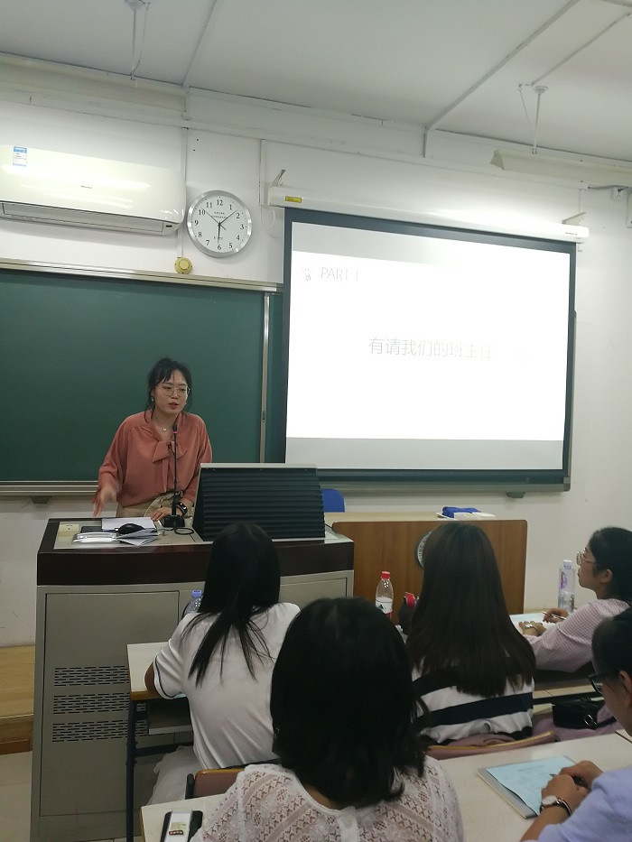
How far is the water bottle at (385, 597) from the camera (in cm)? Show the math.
Edges: (386, 571), (383, 613)
Physical span ≈ 14.5 cm
Apparent span = sqrt((386 - 383)^2 + (613 - 571)^2) = 42 px
Focal length ≈ 660 px
Depth = focal length * physical span / apparent span = 660 * 14.5 / 42 = 227.9 cm
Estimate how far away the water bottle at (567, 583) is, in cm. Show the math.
Edges: (568, 559), (567, 612)
Physical span ≈ 20.5 cm
Apparent span = sqrt((568 - 567)^2 + (612 - 559)^2) = 53 px
Depth = focal length * physical span / apparent span = 660 * 20.5 / 53 = 255.3 cm
